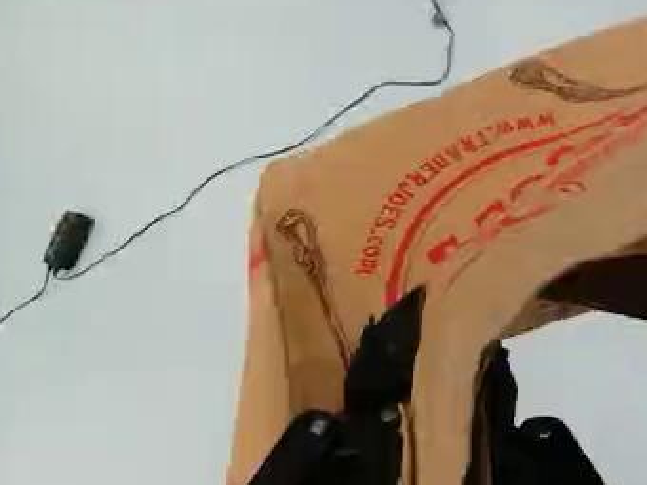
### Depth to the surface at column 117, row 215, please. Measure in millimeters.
1564 mm.

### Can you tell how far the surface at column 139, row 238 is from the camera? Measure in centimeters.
147.4 cm.

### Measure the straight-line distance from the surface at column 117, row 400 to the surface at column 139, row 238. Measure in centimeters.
44.5 cm.

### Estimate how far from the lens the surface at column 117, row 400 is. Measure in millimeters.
1324 mm.

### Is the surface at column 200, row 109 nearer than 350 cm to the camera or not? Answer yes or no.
Yes.

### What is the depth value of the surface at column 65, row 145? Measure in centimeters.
185.3 cm.

